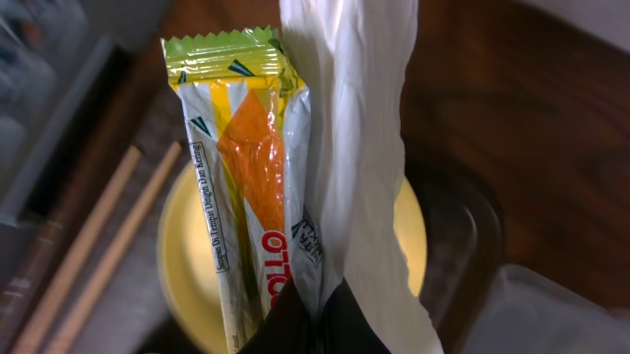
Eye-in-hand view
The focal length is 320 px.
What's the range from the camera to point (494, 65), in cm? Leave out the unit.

25.0

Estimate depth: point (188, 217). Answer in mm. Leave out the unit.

238

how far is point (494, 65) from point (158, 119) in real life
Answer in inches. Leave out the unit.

10.5

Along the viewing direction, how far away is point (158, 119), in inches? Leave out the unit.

9.8

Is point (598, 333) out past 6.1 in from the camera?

yep

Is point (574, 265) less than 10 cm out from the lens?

nope

